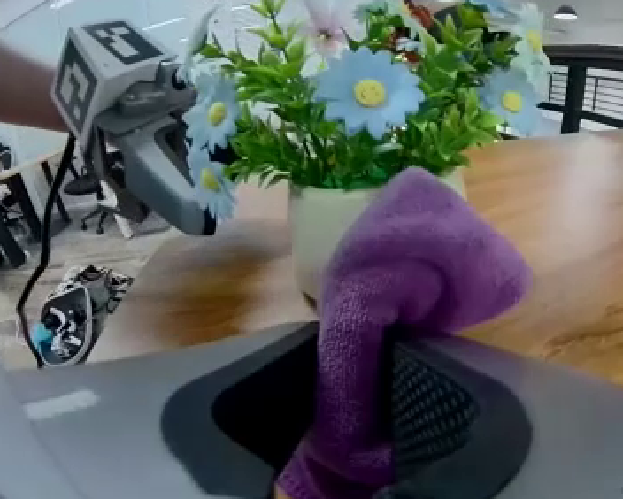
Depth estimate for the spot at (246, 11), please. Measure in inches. Maybe 71.7 in.
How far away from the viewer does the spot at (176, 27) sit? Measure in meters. 1.857 m.
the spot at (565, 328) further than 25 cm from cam no
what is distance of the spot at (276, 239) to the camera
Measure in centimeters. 25.0 cm, roughly.
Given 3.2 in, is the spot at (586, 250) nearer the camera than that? no
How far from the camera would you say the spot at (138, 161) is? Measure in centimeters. About 14.8 cm from the camera.
